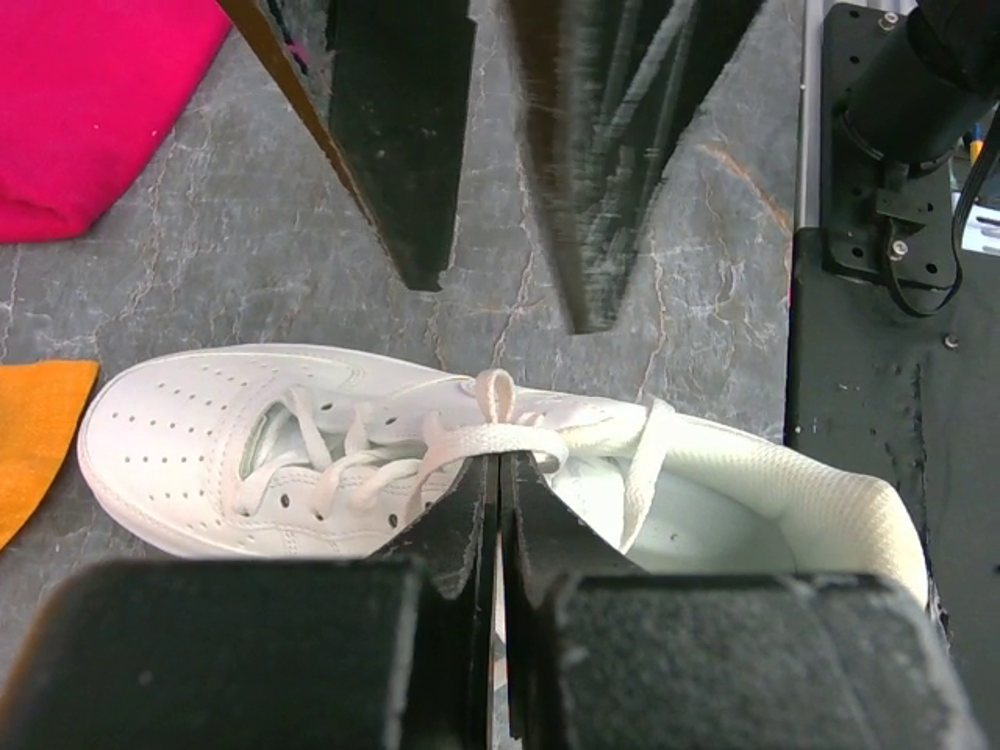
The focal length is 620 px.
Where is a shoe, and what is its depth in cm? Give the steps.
Position in the image: (275, 449)
Edges: (78, 439), (895, 493)
Apparent size = √((895 − 78)² + (493 − 439)²) = 819 px
Real size ≈ 26.3 cm
Depth = focal length × real size ÷ apparent size = 620 × 26.3 ÷ 819 = 19.9 cm
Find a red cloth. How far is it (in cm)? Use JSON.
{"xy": [99, 77], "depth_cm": 31.4}
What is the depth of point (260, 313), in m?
0.293
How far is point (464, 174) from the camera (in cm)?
33.1
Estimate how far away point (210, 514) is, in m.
0.202
